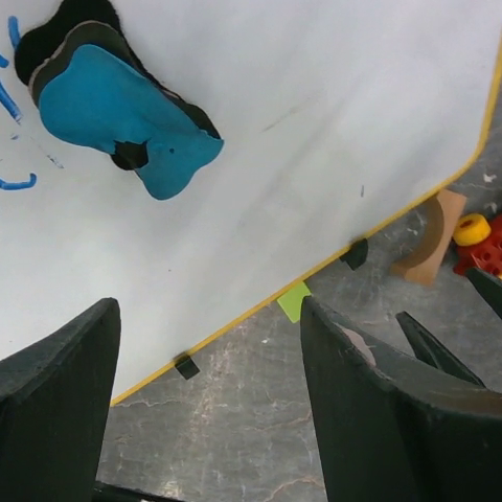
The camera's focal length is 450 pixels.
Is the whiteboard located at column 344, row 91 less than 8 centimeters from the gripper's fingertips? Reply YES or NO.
NO.

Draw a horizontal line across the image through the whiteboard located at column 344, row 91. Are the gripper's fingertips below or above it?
Below.

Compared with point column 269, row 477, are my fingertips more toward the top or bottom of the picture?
Top.

